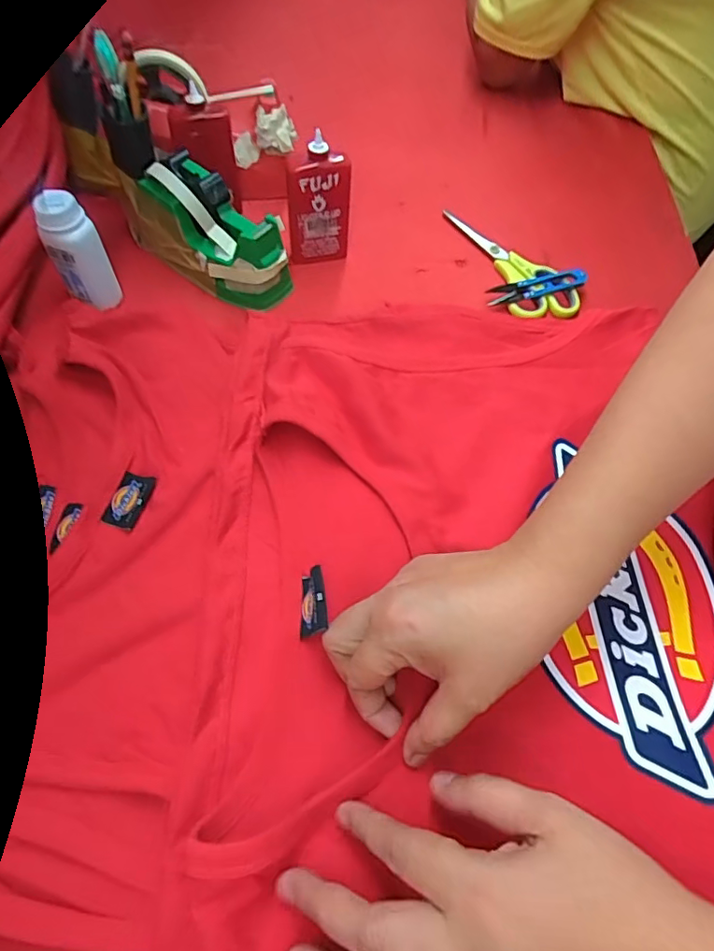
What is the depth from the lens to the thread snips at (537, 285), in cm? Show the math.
Opposite edges: (488, 302), (587, 275)
True size across the line of sight ≈ 10.1 cm
Size in pixels = √((587 − 488)² + (302 − 275)²) = 103 px
Focal length ≈ 540 px
Distance from the camera = focal length × true size ÷ size in pixels = 540 × 10.1 ÷ 103 = 53.0 cm
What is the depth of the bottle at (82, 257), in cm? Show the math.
Opposite edges: (45, 189), (105, 310)
True size across the line of sight ≈ 11.4 cm
Size in pixels = √((105 − 45)² + (310 − 189)²) = 135 px
Distance from the camera = focal length × true size ÷ size in pixels = 540 × 11.4 ÷ 135 = 45.6 cm
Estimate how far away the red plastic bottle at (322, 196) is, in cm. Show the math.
Opposite edges: (318, 128), (318, 262)
True size across the line of sight ≈ 12.5 cm
Size in pixels = 262 − 128 = 134 px
Distance from the camera = focal length × true size ÷ size in pixels = 540 × 12.5 ÷ 134 = 50.4 cm
